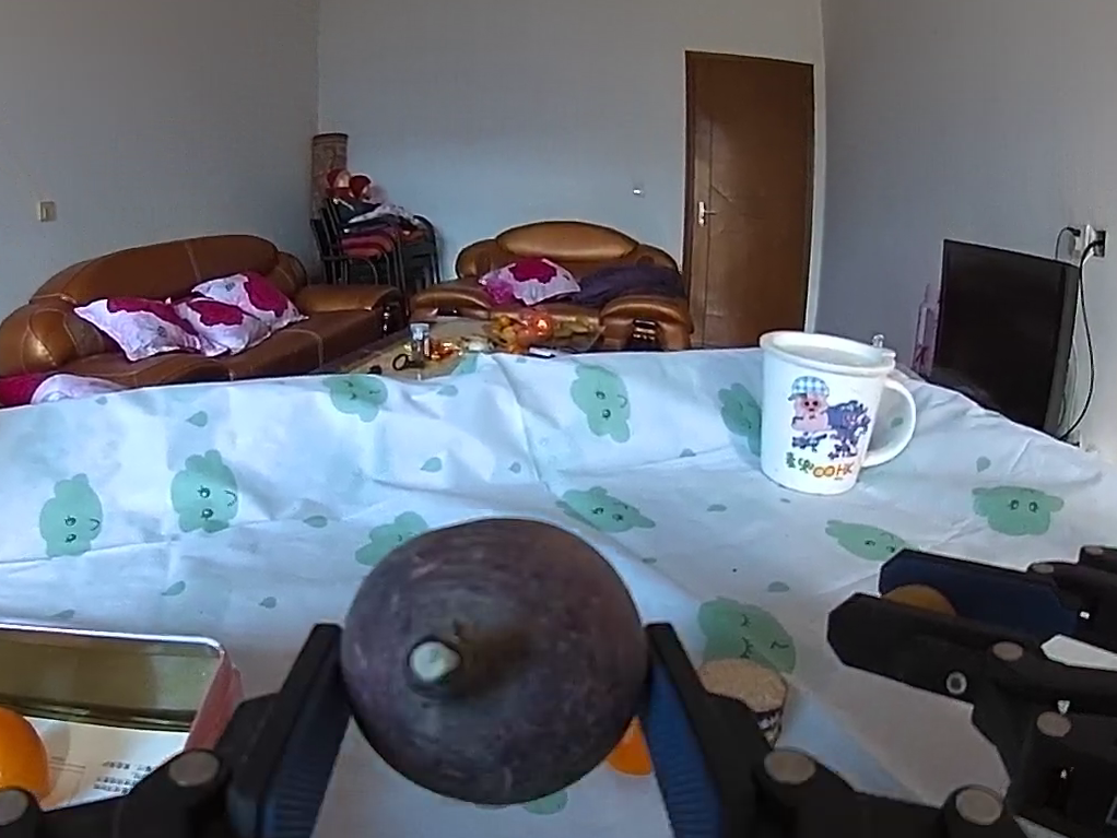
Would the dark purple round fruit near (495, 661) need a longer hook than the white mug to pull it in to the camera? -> no
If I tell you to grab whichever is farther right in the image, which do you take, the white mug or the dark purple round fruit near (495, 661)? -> the white mug
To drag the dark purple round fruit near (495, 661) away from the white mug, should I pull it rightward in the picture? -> no
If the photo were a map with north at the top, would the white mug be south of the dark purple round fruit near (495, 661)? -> no
